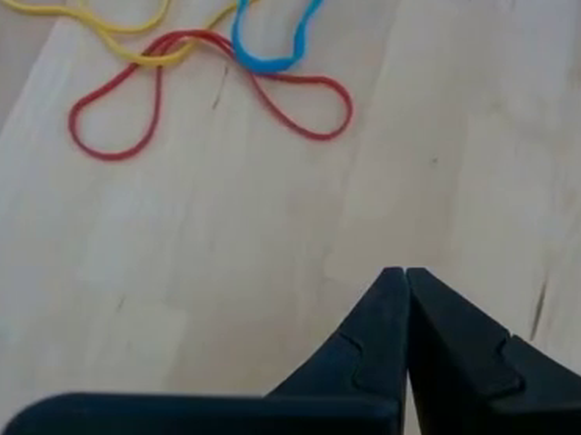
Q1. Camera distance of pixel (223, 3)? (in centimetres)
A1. The depth is 23.1 centimetres.

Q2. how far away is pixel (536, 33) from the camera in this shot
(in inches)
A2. 9.7 inches, roughly.

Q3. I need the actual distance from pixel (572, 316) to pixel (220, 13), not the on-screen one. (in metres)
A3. Somewhere around 0.209 metres.

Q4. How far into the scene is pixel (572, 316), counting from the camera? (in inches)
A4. Roughly 8.5 inches.

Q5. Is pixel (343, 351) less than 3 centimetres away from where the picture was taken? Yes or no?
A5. No.

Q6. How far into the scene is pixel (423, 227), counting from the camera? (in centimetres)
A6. Roughly 21.8 centimetres.

